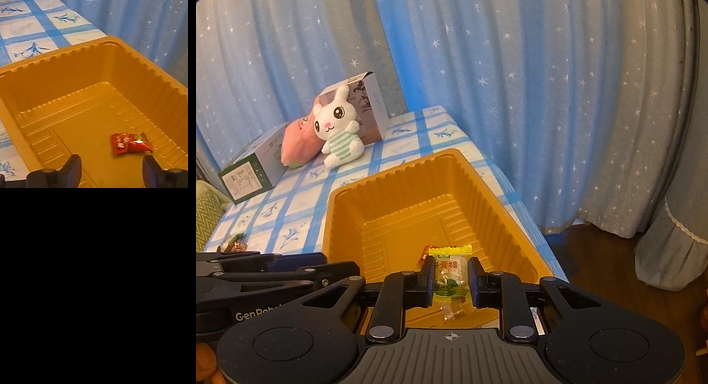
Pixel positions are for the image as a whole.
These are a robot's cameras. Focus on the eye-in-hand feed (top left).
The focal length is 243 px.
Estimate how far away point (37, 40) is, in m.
0.444
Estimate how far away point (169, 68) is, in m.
1.177
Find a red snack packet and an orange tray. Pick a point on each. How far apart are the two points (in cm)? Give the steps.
Red snack packet: pixel (129, 143), depth: about 28.3 cm
Orange tray: pixel (42, 78), depth: about 31.0 cm
Offset across the image: about 13.9 cm
Depth offset = 31.0 - 28.3 = 2.7 cm
Total distance = sqrt(offset across the image^2 + depth offset^2) = sqrt(13.9^2 + 2.7^2) = 14.2 cm
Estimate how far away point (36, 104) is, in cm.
32.0
